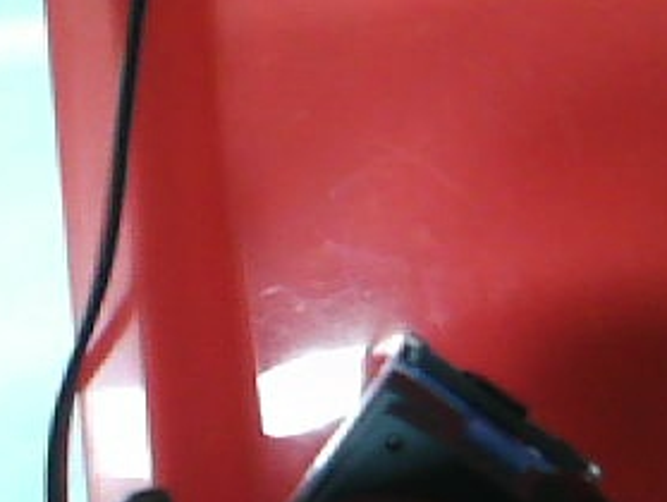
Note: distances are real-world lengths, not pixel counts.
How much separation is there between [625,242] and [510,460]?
0.11 m

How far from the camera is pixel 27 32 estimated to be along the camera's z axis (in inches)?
9.44

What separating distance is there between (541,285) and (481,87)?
0.131ft

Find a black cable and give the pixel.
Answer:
[125,130]

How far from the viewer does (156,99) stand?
0.21m

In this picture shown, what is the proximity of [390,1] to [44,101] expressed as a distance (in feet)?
0.24

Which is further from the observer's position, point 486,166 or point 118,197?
point 486,166

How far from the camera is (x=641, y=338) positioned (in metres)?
0.22

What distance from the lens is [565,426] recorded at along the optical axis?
22.2 centimetres

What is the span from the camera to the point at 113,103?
20.5cm

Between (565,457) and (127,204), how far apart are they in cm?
9.9

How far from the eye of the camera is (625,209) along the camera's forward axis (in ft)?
0.73

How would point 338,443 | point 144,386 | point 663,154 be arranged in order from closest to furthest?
point 338,443, point 144,386, point 663,154

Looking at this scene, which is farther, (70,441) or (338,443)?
(70,441)

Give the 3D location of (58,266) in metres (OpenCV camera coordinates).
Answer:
(-0.055, 0.003, 0.236)

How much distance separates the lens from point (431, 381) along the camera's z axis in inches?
5.12

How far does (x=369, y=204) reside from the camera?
0.23 meters

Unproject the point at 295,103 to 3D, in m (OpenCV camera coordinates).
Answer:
(-0.007, -0.029, 0.230)
